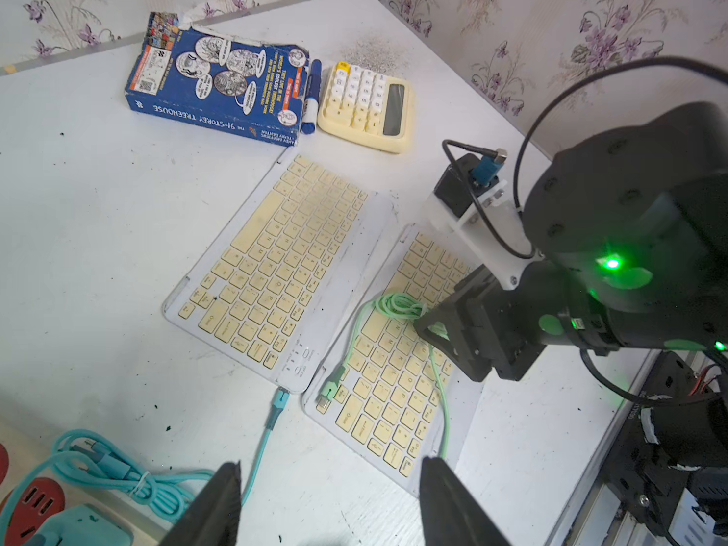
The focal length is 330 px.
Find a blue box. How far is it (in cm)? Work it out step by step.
Location: (206, 78)
Opposite edges: (139, 58), (304, 97)
Apparent size = sqrt((304 - 139)**2 + (97 - 58)**2) = 170 px
True size ~ 19.5 cm
Distance from the camera = focal length * true size / apparent size = 330 * 19.5 / 170 = 37.9 cm
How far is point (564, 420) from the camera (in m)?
0.35
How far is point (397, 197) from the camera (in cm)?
42.1
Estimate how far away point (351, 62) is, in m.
0.51
